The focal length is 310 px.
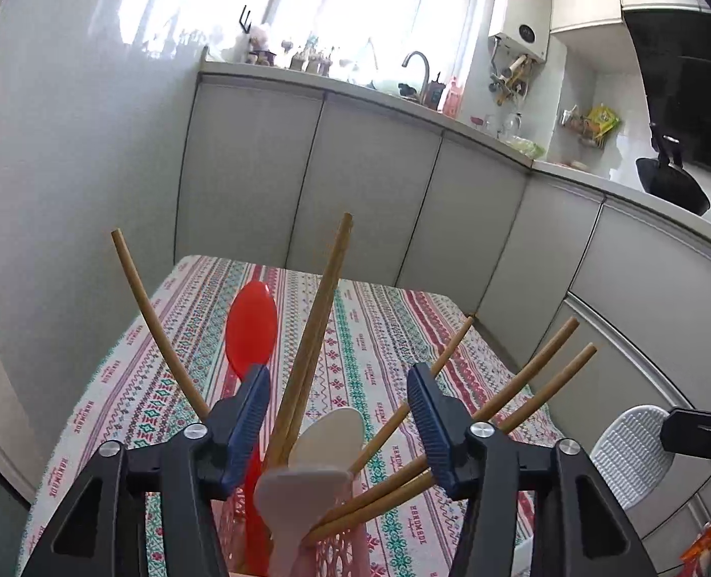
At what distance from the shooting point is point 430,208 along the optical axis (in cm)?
103.5

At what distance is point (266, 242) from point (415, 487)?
0.970 metres

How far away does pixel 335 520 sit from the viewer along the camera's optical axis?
118mm

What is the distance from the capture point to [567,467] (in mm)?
56

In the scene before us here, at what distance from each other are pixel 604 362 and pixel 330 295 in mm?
880

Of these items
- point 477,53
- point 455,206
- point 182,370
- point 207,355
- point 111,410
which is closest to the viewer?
point 182,370

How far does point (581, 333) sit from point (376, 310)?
0.662m

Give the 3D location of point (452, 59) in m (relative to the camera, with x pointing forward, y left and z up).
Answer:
(1.342, -0.567, 1.292)

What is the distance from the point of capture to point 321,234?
101.4 centimetres

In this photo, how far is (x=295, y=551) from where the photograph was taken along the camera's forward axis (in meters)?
0.118

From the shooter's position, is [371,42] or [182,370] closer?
[182,370]

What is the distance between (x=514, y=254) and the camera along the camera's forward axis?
1096mm

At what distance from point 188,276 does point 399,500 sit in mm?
491

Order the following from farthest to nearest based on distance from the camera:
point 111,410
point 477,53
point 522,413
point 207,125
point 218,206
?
1. point 477,53
2. point 218,206
3. point 207,125
4. point 111,410
5. point 522,413

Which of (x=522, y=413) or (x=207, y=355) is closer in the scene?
(x=522, y=413)

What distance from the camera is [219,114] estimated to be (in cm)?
77.7

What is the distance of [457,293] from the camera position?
1.224 metres

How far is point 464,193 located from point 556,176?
0.359 metres

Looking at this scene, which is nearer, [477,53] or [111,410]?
[111,410]

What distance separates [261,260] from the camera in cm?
102.1

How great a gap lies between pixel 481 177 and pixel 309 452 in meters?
1.111

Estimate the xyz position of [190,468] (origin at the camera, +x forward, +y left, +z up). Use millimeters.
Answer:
(59, 40, -44)

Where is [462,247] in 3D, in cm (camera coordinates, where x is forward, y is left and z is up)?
(112.7, -40.7, 15.4)
